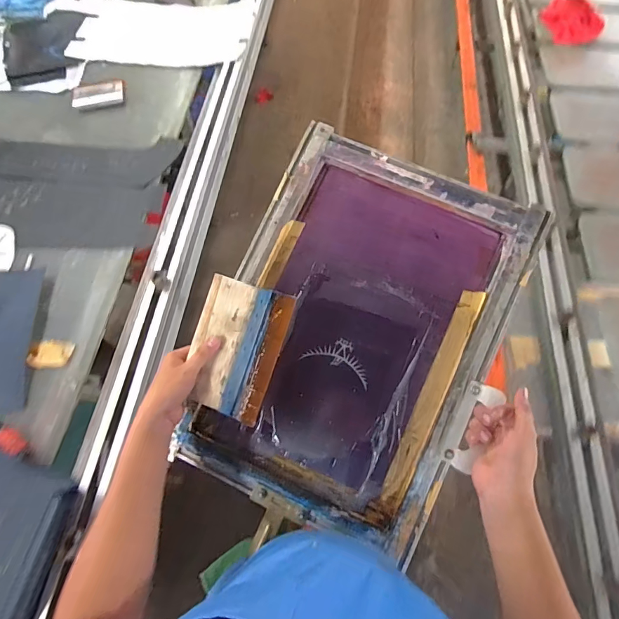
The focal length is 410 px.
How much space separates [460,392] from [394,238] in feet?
0.805

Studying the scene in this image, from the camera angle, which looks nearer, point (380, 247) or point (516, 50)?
point (380, 247)

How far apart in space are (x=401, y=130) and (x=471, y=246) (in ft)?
5.605

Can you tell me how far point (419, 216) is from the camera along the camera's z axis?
62.9 centimetres

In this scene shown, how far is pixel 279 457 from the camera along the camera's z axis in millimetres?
611

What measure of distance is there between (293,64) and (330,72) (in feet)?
0.764

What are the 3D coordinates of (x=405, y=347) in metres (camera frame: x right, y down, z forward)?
(0.145, 0.057, 0.620)

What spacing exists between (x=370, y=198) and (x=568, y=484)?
59.5cm

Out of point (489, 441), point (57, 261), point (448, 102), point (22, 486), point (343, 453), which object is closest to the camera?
point (489, 441)

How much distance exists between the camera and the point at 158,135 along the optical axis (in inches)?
44.71

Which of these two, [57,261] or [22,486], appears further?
[57,261]

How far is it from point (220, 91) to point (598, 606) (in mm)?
1346

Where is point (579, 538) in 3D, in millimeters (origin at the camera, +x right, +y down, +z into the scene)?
(438, 372, 671)

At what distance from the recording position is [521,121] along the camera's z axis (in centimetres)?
109.1

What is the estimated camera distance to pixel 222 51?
1.232 metres

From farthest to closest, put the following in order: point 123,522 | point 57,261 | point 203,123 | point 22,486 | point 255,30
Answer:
point 255,30, point 203,123, point 57,261, point 22,486, point 123,522

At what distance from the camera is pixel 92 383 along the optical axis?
2.661 ft

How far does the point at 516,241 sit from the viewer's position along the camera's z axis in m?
0.605

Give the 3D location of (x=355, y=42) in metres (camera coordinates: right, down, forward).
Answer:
(0.269, -1.565, 2.427)

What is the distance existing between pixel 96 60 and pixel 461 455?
1424mm

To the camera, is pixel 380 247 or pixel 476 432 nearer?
pixel 476 432

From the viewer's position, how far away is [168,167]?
108.5cm

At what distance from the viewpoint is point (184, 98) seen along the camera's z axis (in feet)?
3.883
